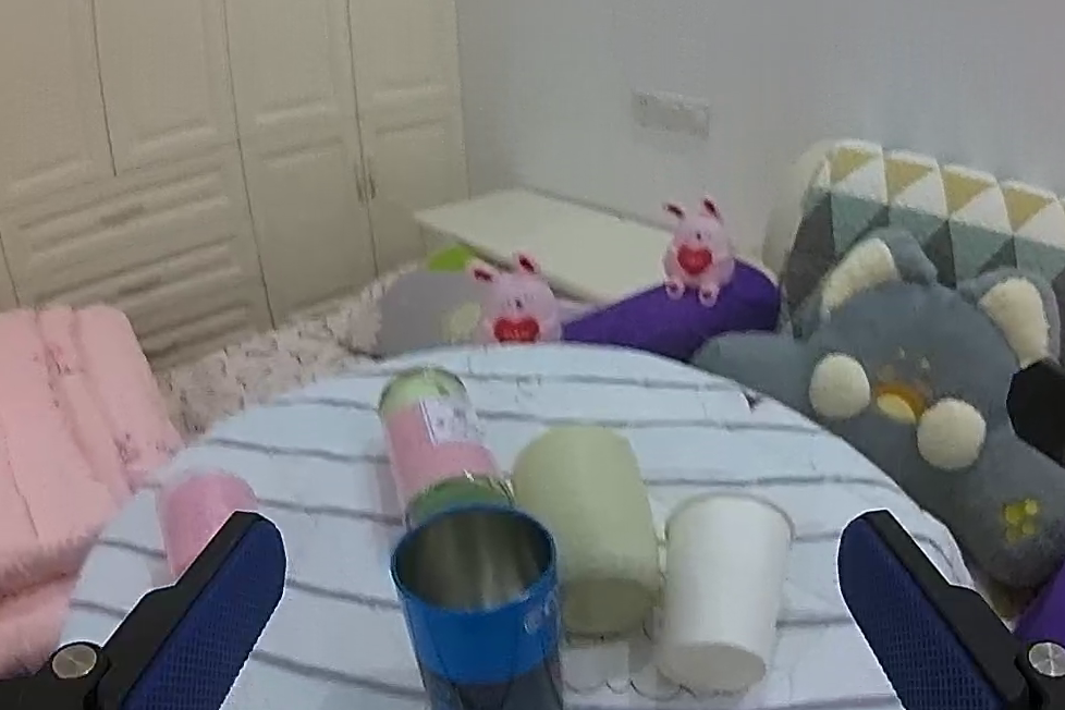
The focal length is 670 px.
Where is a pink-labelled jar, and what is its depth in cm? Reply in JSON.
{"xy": [429, 420], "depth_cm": 41.7}
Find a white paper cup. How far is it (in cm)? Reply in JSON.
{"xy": [725, 542], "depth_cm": 31.3}
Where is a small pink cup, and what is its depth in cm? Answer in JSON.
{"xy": [199, 503], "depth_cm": 35.1}
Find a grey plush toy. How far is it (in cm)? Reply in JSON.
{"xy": [907, 366], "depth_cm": 82.3}
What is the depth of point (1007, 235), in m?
0.843
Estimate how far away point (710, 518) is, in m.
0.326
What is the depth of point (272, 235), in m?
1.957
